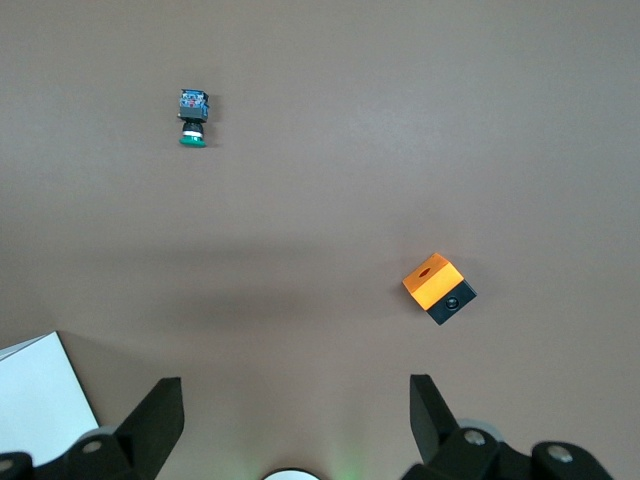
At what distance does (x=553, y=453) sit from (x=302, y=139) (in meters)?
0.55

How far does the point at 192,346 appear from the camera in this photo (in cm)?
65.6

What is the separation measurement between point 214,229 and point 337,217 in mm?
198

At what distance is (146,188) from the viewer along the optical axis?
2.016 ft

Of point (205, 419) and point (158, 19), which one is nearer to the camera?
point (158, 19)

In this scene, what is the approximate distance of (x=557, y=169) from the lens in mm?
592

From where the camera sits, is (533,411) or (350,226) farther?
(533,411)

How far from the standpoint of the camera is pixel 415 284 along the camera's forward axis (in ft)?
1.89

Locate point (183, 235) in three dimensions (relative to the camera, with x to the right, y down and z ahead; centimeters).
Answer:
(-22.5, -1.0, 62.5)

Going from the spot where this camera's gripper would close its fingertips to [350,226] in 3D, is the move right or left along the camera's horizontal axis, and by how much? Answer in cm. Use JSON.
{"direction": "right", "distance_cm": 5.5}

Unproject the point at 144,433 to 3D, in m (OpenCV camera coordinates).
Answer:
(-0.054, 0.059, 0.117)

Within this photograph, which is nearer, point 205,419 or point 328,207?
point 328,207

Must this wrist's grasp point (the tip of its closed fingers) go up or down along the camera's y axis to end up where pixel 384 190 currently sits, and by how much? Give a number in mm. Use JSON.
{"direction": "up", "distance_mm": 140}

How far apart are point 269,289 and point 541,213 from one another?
0.45 m

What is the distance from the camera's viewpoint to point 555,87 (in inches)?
22.53

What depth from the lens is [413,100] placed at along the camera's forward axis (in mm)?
582

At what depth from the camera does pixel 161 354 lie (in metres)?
0.66

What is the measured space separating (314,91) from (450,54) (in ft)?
0.68

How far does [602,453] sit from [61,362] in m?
0.94

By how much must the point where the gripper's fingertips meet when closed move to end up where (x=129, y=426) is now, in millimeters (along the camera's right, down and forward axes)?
(-47, -4, -49)

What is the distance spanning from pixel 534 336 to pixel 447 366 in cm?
15.1

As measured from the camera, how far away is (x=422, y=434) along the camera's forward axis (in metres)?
0.14

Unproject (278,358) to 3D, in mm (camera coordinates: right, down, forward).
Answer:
(-74, 198, 656)

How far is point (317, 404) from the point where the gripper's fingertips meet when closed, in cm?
55.2

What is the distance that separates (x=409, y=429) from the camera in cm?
67.3
